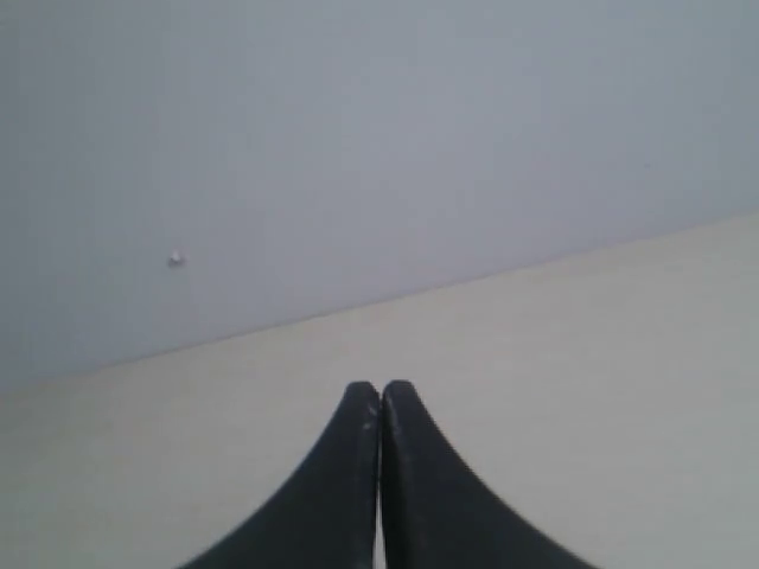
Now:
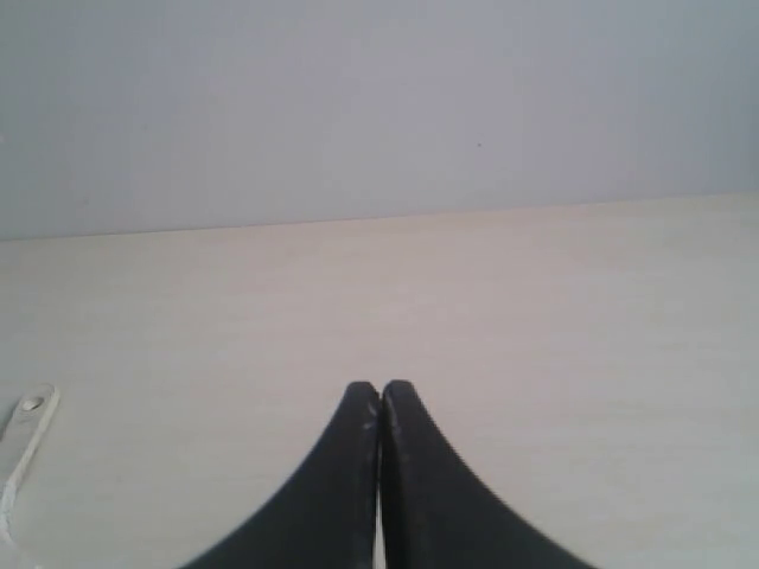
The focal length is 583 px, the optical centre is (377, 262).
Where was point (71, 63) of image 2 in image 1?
[246, 184]
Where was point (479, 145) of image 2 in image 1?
[661, 171]
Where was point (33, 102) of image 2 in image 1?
[221, 223]
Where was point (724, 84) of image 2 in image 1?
out of view
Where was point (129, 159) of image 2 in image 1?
[308, 255]
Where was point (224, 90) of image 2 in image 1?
[382, 177]
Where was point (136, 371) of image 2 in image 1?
hidden
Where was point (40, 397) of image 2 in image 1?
hidden
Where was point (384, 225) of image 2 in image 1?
[566, 274]
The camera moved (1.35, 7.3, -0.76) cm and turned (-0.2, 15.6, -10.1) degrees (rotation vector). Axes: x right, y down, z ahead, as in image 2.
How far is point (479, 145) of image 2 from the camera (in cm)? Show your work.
Same point in image 1: (661, 171)
Lens distortion: small
Without the rotation = (661, 171) rotated by (0.2, -15.6, 10.1) degrees = (495, 211)
Parallax in y = 211 - 145 = 66 px
Pixels from centre = 211 - 262 = -51 px
Depth = (focal length · move down - pixels from centre · move ahead) / parallax = (583 · 7.3 - (-51) · (-0.76)) / 66 = (4255.9 - 38.76) / 66 = 4217.14 / 66 = 63.9 cm
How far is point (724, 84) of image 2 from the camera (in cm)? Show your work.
Same point in image 1: out of view, so can't triangulate
Estimated depth ≈ 61.2 cm
